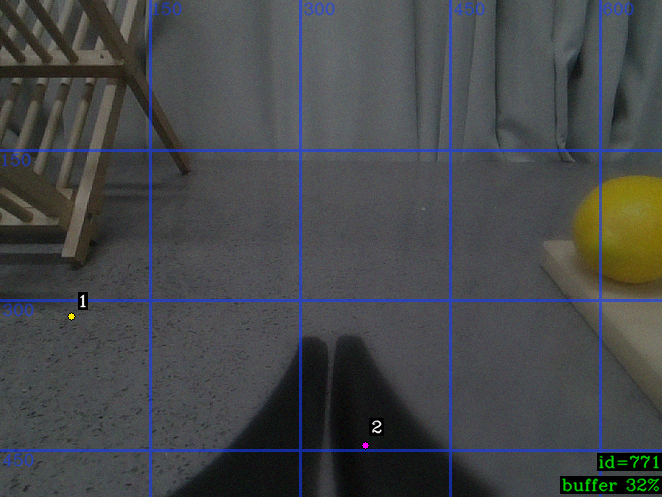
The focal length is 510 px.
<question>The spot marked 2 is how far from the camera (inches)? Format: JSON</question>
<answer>{"result_in": 2.9}</answer>
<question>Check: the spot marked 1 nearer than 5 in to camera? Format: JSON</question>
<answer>{"result": false}</answer>
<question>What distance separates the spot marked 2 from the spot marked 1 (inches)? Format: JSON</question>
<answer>{"result_in": 12.1}</answer>
